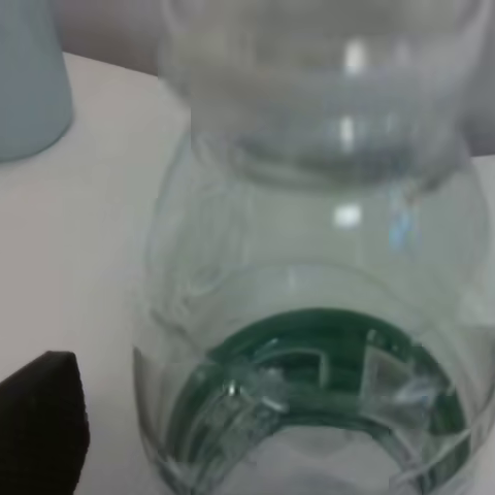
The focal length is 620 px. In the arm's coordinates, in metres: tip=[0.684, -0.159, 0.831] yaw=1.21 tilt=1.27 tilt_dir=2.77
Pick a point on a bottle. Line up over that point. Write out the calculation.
Bottle: pixel (32, 105)
Going straight down, the gripper lands: below the image
Error right in the image ≈ -0.138 m
Error up in the image ≈ 0.201 m
Image right, in the arm's axes = (cos(yaw), sin(yaw)) = (cos(1.21), sin(1.21)) = (0.353, 0.936)
Image up, in the arm's axes = (-sin(yaw), cos(yaw)) = (-0.936, 0.353)
Move = error right × image right + error up × image up = -0.138 × (0.353, 0.936) + 0.201 × (-0.936, 0.353) = (-0.237, -0.058) m
Target = tip + move = (0.684, -0.159) + (-0.237, -0.058) = (0.447, -0.217) m
Distance to move = √((-0.237)² + (-0.058)²) = 0.244 m
Lined up already (within 0.02 m)? 0.244 ≥ 0.02, so no
